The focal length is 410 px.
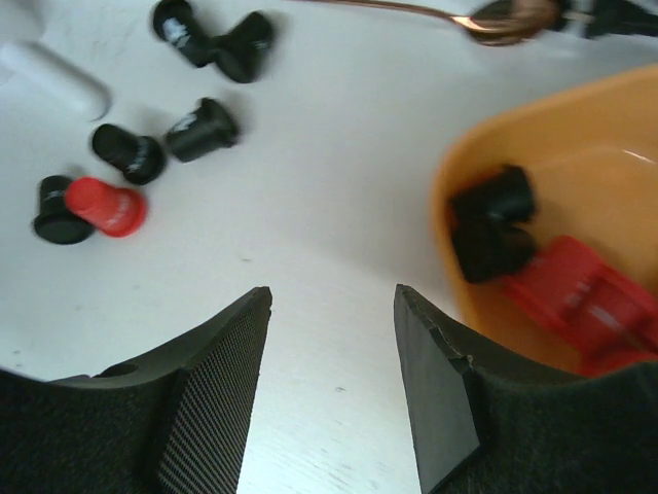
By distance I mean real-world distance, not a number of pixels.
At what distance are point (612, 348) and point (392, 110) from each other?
190 mm

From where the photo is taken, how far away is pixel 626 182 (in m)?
0.237

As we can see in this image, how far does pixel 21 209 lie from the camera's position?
12.07 inches

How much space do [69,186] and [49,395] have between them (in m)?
0.290

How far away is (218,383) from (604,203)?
0.245 metres

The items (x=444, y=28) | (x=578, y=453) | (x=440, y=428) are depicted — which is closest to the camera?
(x=578, y=453)

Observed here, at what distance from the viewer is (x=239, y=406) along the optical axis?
10.6cm

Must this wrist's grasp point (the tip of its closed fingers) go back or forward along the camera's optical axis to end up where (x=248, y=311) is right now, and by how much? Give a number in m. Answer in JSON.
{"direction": "back", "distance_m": 0.030}

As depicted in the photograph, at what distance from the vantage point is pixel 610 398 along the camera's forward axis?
39 mm

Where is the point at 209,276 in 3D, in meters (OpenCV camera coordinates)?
(-0.083, 0.018, 0.272)

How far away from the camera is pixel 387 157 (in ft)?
0.877

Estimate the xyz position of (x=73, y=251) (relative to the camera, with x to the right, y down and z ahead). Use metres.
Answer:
(-0.189, 0.002, 0.292)

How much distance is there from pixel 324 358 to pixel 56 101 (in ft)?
0.967

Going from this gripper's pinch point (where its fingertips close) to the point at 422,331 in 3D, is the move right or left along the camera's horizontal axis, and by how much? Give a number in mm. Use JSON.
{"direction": "right", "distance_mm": 28}

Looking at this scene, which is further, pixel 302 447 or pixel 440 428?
pixel 302 447

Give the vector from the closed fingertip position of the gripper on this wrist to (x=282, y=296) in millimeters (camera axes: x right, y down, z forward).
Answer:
(-27, 13, 112)

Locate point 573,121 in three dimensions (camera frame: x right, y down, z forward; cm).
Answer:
(12.6, -6.7, 21.0)

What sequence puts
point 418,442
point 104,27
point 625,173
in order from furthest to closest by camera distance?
point 104,27
point 625,173
point 418,442

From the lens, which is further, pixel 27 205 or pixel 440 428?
pixel 27 205

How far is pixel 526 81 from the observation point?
26.2 cm

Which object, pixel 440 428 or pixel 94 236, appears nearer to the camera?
pixel 440 428

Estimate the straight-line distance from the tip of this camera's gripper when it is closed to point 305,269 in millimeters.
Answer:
114

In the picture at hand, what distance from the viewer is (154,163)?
0.281 m

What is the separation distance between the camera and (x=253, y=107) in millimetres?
290

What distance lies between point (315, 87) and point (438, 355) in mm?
243

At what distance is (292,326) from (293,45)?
7.95 inches

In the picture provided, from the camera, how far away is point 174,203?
286mm
